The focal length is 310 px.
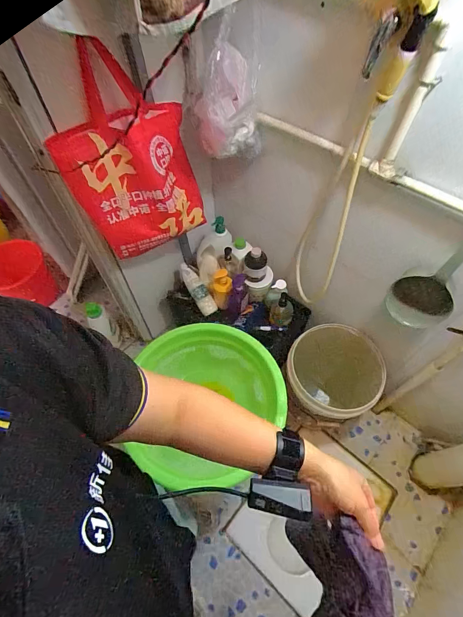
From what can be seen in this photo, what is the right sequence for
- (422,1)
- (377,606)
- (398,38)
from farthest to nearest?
(398,38) → (422,1) → (377,606)

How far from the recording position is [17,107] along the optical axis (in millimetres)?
641

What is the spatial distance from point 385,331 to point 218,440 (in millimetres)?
920

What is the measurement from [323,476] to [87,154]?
30.18 inches

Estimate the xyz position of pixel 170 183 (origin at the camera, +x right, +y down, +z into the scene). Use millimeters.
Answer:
(-170, -347, 862)

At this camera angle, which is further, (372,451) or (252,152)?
(372,451)

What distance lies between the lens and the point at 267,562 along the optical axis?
1.055m

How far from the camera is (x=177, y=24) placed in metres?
0.460

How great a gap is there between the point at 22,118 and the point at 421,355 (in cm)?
125.3

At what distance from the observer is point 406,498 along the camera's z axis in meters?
1.151

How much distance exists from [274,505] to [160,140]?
82.7 centimetres

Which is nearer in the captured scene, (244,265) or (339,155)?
(339,155)

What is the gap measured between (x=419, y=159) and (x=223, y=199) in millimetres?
633

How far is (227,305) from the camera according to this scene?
1.202 metres

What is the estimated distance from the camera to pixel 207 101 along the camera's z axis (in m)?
0.726

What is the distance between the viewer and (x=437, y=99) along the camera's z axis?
56.7 cm

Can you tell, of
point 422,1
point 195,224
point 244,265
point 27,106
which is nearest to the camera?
point 422,1

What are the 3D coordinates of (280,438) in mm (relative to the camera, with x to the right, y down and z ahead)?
(60, 161, 382)

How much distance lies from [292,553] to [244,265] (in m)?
1.020

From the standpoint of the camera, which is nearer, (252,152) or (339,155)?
(339,155)

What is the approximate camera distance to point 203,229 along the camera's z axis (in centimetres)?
116.1

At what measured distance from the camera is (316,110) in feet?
2.715

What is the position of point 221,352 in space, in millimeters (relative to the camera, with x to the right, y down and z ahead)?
(-27, 126, 876)
